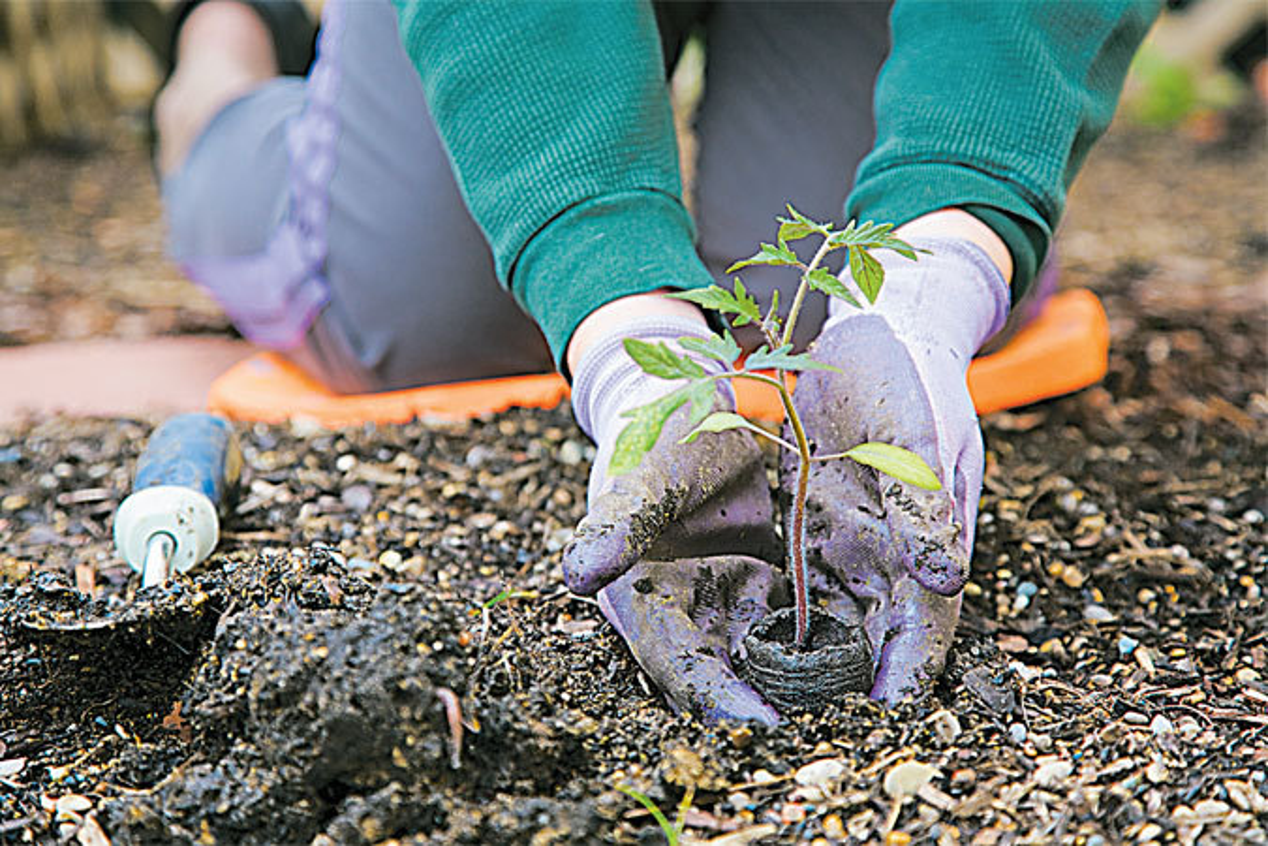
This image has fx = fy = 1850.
which bigger the orange kneeling pad vs the green sweater cuff at pixel (957,194) ... The orange kneeling pad
the blue tool grip grip opening ... 1.3 inches
dist the blue tool grip at pixel (192,457) to the green sweater cuff at pixel (957,194) ... 14.0 inches
